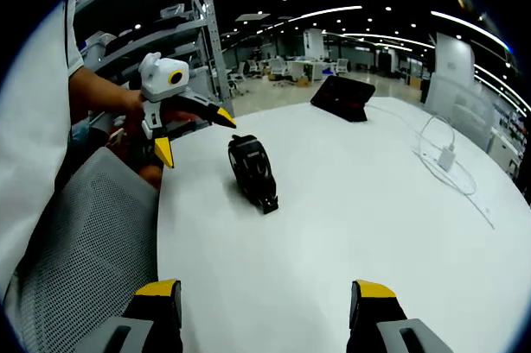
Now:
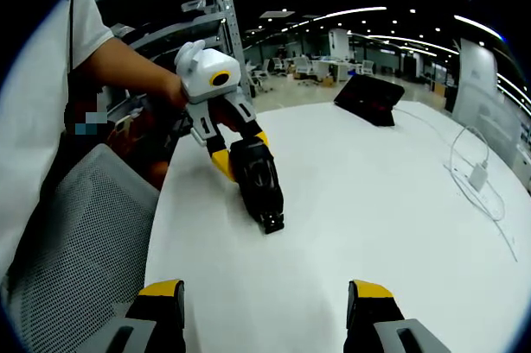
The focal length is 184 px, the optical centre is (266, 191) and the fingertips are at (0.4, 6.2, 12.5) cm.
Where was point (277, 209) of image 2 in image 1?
[271, 193]
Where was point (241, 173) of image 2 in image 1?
[241, 164]
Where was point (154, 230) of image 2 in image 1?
[159, 226]
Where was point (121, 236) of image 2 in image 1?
[126, 233]
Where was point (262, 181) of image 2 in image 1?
[260, 170]
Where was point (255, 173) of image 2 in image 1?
[254, 163]
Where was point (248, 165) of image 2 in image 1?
[247, 156]
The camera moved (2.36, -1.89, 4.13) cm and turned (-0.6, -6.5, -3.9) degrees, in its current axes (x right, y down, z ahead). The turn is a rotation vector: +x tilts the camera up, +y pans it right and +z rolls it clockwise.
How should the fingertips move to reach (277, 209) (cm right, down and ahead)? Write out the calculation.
Match in image 1: (271, 193)
Lens distortion: small
With the camera's turn undone = (271, 193) rotated by (0.6, 6.5, 3.9) degrees = (292, 192)
Shift in y = 192 - 209 = -17 px
Pixels from centre = 192 - 191 = 1 px
Depth = (focal length · move down - pixels from centre · move ahead) / shift = (184 · (-1.89) - 1 · 4.13) / (-17) = (-347.76 - 4.13) / (-17) = -351.89 / (-17) = 20.7 cm
Right of the camera = (x - centre x) · depth / focal length = (277 - 266) · 20.7 / 184 = 1.2 cm
Down from the camera = (y - centre y) · depth / focal length = (209 - 191) · 20.7 / 184 = 2.0 cm
Offset = (right, down, depth) - fingertips = (1.2, 2.0, 20.7) - (0.4, 6.2, 12.5) = (0.8, -4.2, 8.2) cm
Would the fingertips close on that exact spot? no
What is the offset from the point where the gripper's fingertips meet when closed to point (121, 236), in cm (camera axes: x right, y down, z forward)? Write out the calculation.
Match in image 1: (126, 233)
Lens distortion: too large to triangulate
Estimated depth ≈ 21.2 cm
Right of the camera ≈ -22.5 cm
Down from the camera ≈ 7.0 cm
Offset = (right, down, depth) - fingertips = (-22.5, 7.0, 21.2) - (0.4, 6.2, 12.5) = (-22.9, 0.8, 8.7) cm
Would the fingertips close on that exact spot? no
